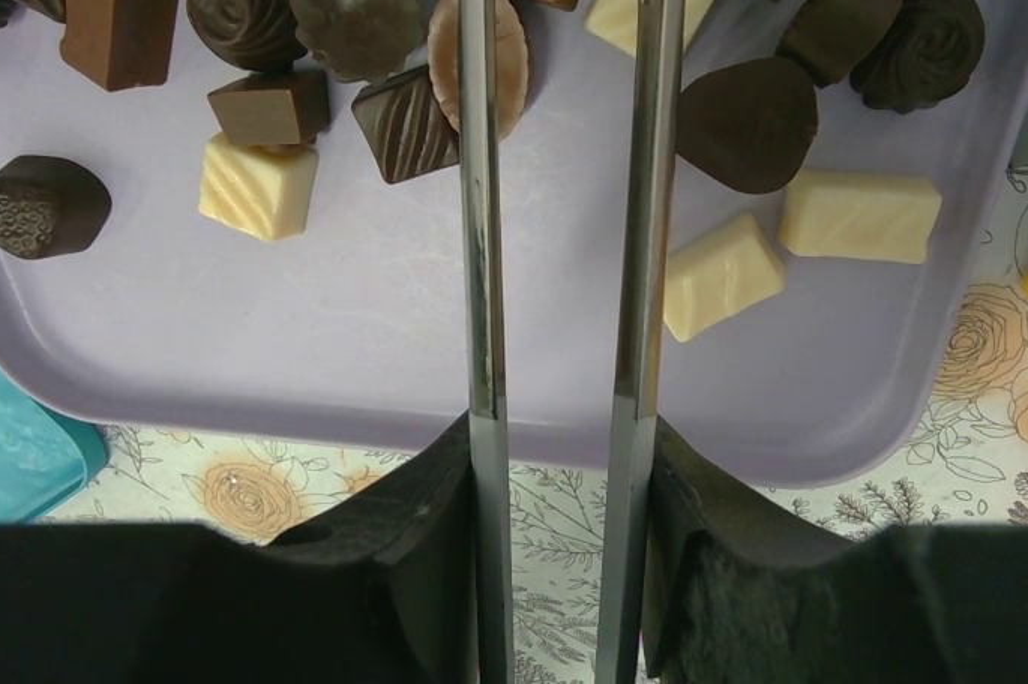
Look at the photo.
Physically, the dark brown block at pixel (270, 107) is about 2.8 cm in length.
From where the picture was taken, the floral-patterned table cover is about 21.3 cm away.
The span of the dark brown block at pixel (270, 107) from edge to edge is 1.7 cm.
